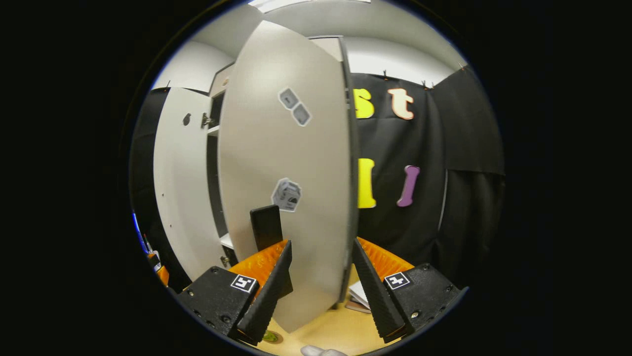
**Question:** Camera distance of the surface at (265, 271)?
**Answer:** Roughly 9.0 cm from the viewpoint.

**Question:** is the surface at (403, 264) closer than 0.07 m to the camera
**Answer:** no

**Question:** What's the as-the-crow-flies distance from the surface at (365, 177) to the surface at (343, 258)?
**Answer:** Looks like 60.3 cm.

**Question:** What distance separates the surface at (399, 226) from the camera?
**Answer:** Somewhere near 85.5 cm.

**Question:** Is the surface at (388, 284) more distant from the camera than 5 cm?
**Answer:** yes

